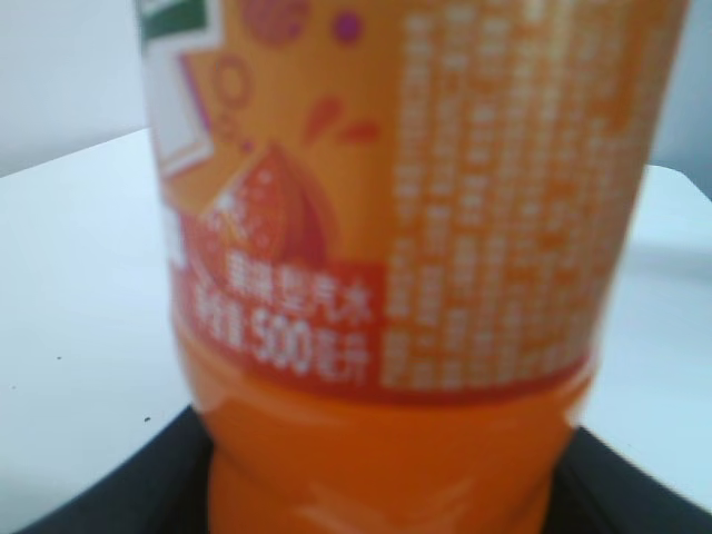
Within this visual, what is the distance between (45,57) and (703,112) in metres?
0.482

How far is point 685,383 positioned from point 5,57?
18.19 inches

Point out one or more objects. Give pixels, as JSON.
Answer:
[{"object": "meinianda bottle", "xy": [412, 267]}]

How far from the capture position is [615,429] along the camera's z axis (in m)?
0.158

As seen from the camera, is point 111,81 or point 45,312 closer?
point 45,312

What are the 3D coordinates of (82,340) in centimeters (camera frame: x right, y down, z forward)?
(-9.4, 3.2, 19.0)

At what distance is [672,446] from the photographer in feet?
0.504

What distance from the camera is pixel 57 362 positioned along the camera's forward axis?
0.586ft

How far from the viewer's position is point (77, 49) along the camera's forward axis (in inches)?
16.91

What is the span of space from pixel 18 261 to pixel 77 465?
0.133 meters

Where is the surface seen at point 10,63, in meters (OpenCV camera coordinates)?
(-0.253, -0.136, 0.404)

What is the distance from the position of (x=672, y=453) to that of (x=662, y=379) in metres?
0.034

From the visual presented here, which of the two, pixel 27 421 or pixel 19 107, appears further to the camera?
pixel 19 107

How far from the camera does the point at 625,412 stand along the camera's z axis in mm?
165

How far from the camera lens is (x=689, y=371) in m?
0.184

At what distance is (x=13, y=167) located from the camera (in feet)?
1.406

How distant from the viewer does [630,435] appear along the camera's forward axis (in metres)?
0.157
